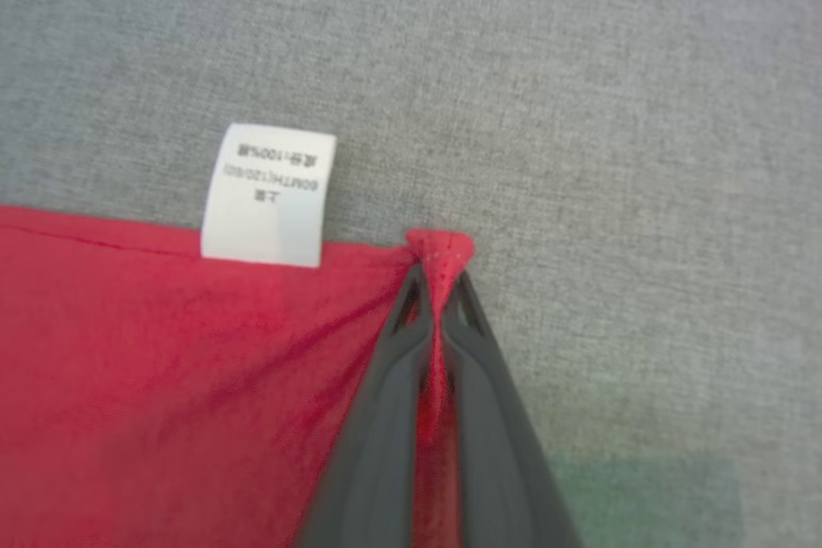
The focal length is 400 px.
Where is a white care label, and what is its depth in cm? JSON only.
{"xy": [269, 183], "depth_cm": 8.7}
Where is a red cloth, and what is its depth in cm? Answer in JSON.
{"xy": [147, 369], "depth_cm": 8.5}
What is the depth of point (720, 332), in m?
0.099
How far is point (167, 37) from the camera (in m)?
0.099
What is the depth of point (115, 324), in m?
0.086
